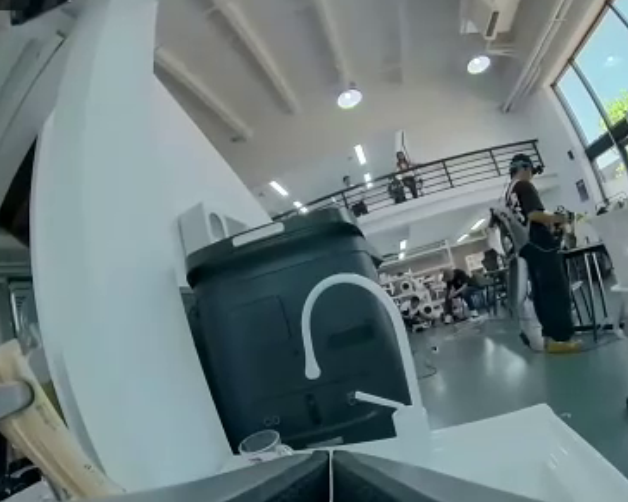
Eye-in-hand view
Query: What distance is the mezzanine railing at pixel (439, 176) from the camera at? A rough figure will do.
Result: Approx. 17 ft
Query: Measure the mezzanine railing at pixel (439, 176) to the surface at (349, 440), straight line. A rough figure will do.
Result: Approx. 19 ft
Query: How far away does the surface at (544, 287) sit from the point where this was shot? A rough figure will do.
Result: Approx. 6 ft
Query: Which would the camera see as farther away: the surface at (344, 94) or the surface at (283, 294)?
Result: The surface at (344, 94)
